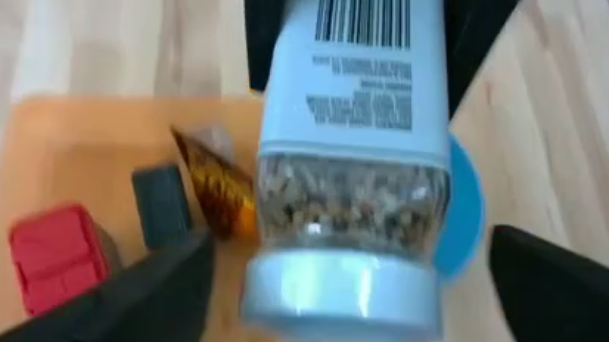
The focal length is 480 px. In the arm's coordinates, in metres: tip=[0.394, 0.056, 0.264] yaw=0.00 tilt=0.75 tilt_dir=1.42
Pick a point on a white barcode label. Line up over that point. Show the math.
White barcode label: at (362, 18)
Where the gripper would land: (353, 245)
Offset right in the image ≈ 0.002 m
Offset up in the image ≈ 0.055 m
Image right, in the arm's axes = (cos(yaw), sin(yaw)) = (cos(0.00), sin(0.00)) = (1.000, 0.000)
Image up, in the arm's axes = (-sin(yaw), cos(yaw)) = (0.000, 1.000)
Move = offset right × image right + offset up × image up = 0.002 × (1.000, 0.000) + 0.055 × (0.000, 1.000) = (0.002, 0.055) m
New position = tip + move = (0.394, 0.056) + (0.002, 0.055) = (0.396, 0.111) m
Length of the move = √(0.002² + 0.055²) = 0.055 m
Lined up to begin with (within 0.02 m)? 0.055 ≥ 0.02, so no
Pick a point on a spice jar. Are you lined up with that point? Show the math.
Spice jar: at (353, 171)
Where the gripper would land: (353, 245)
Offset right in the image ≈ -0.002 m
Offset up in the image ≈ 0.013 m
Image right, in the arm's axes = (cos(yaw), sin(yaw)) = (cos(0.00), sin(0.00)) = (1.000, 0.000)
Image up, in the arm's axes = (-sin(yaw), cos(yaw)) = (0.000, 1.000)
Move = offset right × image right + offset up × image up = -0.002 × (1.000, 0.000) + 0.013 × (0.000, 1.000) = (-0.002, 0.013) m
New position = tip + move = (0.394, 0.056) + (-0.002, 0.013) = (0.392, 0.069) m
Length of the move = √((-0.002)² + 0.013²) = 0.013 m
Lined up (within 0.02 m)? 0.013 < 0.02, so yes
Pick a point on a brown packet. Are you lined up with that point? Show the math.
Brown packet: at (221, 182)
Where the gripper would land: (353, 245)
Offset right in the image ≈ -0.043 m
Offset up in the image ≈ 0.090 m
Image right, in the arm's axes = (cos(yaw), sin(yaw)) = (cos(0.00), sin(0.00)) = (1.000, 0.000)
Image up, in the arm's axes = (-sin(yaw), cos(yaw)) = (0.000, 1.000)
Move = offset right × image right + offset up × image up = -0.043 × (1.000, 0.000) + 0.090 × (0.000, 1.000) = (-0.043, 0.090) m
New position = tip + move = (0.394, 0.056) + (-0.043, 0.090) = (0.351, 0.146) m
Length of the move = √((-0.043)² + 0.090²) = 0.100 m
Lined up (within 0.02 m)? 0.100 ≥ 0.02, so no
